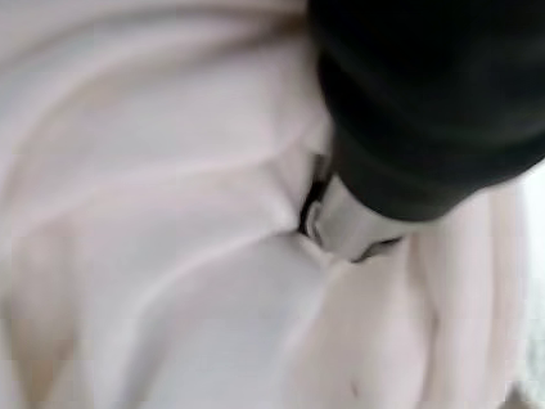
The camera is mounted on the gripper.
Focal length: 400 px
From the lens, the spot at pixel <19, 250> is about 3.5 inches away.
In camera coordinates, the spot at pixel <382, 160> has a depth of 3.2 inches.
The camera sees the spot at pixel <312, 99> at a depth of 3.5 inches.
